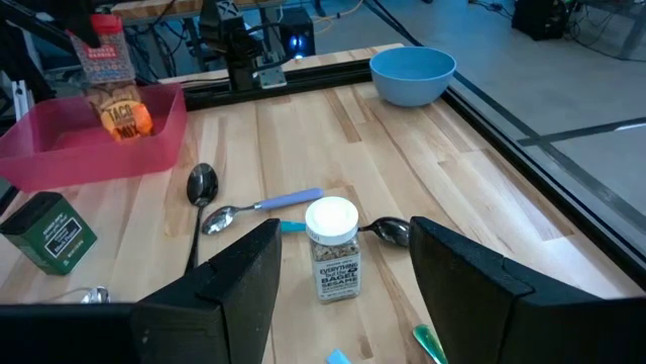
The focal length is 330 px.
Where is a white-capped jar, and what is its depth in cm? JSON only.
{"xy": [333, 248], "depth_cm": 27.5}
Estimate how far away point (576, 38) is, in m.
2.923
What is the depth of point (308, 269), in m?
0.364
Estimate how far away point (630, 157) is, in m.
1.741
